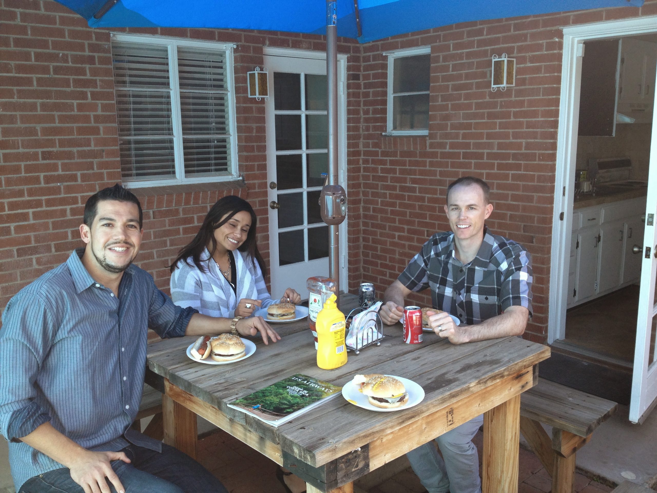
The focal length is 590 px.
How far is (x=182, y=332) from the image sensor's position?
2.38 meters

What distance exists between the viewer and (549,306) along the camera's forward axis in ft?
14.5

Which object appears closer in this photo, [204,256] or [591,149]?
[204,256]

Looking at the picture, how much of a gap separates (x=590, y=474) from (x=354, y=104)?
149 inches

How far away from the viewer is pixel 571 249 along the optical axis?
4.85 meters

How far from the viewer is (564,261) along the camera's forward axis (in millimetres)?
4477

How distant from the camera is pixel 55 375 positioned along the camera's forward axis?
186 centimetres

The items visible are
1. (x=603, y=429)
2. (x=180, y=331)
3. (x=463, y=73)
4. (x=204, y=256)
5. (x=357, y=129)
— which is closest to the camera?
(x=180, y=331)

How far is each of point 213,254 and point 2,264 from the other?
1727 mm

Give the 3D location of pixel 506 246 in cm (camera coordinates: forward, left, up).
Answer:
(258, -78, 0)

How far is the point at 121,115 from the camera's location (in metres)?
4.21

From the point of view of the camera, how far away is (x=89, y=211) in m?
2.03

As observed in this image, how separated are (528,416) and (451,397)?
2.98 feet

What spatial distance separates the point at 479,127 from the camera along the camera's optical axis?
4.62m

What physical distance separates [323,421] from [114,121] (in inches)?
125

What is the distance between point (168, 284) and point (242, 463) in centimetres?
183

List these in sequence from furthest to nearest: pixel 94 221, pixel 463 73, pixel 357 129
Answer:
pixel 357 129, pixel 463 73, pixel 94 221

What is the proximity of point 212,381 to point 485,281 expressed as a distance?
1.31m

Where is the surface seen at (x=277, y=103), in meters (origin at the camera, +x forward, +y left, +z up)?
(5.03, 0.43, 1.22)

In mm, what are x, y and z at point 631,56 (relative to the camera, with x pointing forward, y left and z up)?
(5723, -2941, 1838)

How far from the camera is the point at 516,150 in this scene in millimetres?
4410

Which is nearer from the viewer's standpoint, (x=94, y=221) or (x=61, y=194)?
(x=94, y=221)

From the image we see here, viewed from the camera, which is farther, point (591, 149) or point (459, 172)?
point (591, 149)
